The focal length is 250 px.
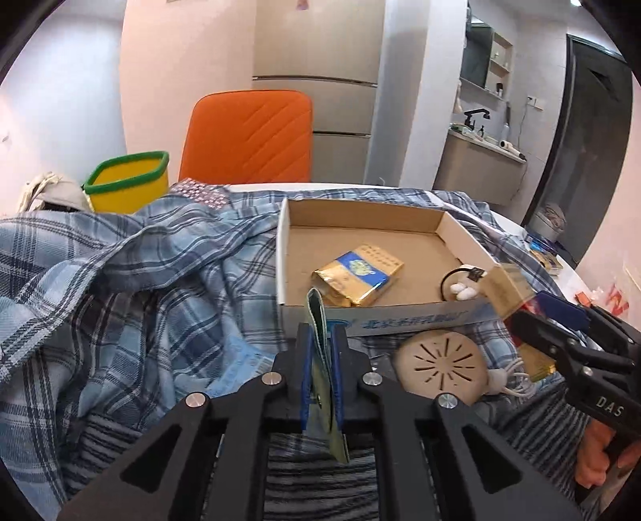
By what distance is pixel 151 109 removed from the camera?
100.9 centimetres

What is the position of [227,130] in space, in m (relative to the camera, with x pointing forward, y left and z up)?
(0.531, 0.236, 0.352)

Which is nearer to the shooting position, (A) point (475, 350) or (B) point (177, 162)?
(A) point (475, 350)

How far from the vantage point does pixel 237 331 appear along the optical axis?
180 millimetres

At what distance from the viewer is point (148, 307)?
18.9 centimetres

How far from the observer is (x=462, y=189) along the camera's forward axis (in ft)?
4.313

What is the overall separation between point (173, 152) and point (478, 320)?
1.710 m

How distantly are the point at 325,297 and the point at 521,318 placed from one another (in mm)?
165

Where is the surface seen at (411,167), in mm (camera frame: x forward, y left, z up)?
(1185, -497, 540)

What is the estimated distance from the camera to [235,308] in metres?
0.198

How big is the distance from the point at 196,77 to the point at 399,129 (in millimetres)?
1213

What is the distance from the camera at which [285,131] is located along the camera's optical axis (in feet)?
1.715

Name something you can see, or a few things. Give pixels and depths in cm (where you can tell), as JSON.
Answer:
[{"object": "orange chair", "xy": [248, 136], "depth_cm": 53.7}, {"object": "white cable", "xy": [519, 383]}, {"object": "blue plaid shirt", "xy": [119, 289], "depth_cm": 12.8}, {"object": "open cardboard box", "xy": [362, 214], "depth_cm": 32.4}, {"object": "flat green pouch", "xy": [318, 320]}]

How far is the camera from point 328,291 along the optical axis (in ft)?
0.723

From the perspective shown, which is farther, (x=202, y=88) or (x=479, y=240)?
(x=202, y=88)

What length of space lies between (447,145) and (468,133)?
161 mm

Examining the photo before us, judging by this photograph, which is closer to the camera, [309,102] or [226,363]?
[226,363]

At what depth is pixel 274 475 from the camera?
9.5cm
